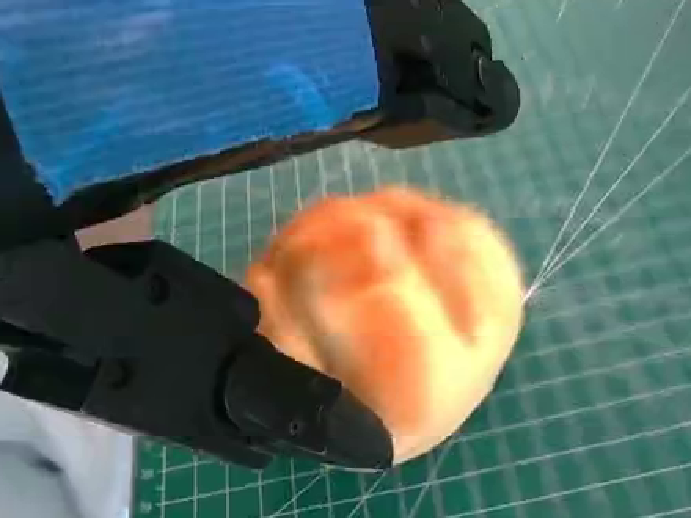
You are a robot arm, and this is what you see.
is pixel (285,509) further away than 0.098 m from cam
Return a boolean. true
